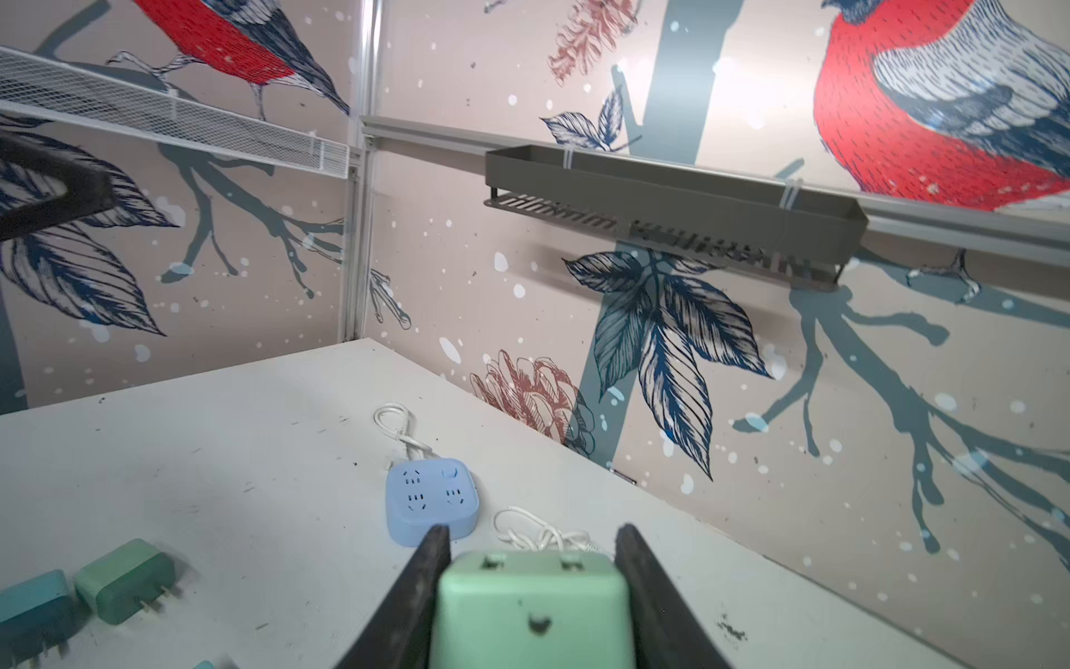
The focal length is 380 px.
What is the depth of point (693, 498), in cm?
56.1
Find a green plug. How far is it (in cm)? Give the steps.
Pixel: (120, 581)
Edge pixels: (111, 552), (141, 607)
Apparent size = sqrt((141 - 111)^2 + (607 - 552)^2) = 63 px
True size ≈ 4.9 cm
Depth = focal length * true size / apparent size = 380 * 4.9 / 63 = 29.6 cm
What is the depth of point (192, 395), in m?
0.535
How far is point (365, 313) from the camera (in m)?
0.866
